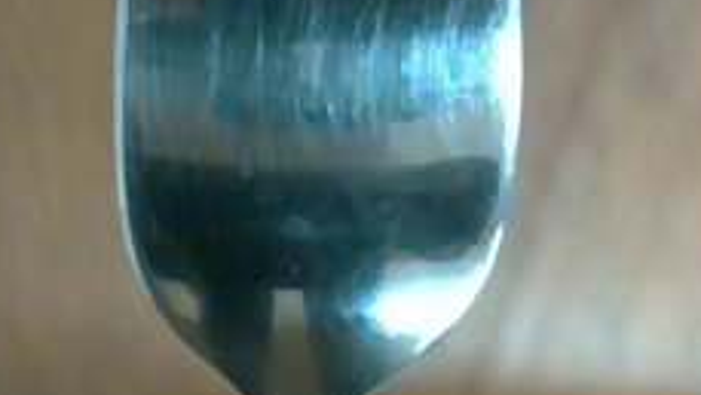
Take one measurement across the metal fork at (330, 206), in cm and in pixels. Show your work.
Physical size ~ 3.2 cm
Edge pixels: (123, 206), (506, 206)
Size in the image = 506 - 123 = 383 px
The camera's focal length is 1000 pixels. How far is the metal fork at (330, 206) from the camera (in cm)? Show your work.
Depth = focal length * physical size / size in the image = 1000 * 3.2 / 383 = 8.4 cm
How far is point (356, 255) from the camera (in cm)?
8.3
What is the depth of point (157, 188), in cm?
8.3
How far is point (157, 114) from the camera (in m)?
0.081
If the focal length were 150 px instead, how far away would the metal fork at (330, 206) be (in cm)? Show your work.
Depth = focal length * physical size / size in the image = 150 * 3.2 / 383 = 1.3 cm
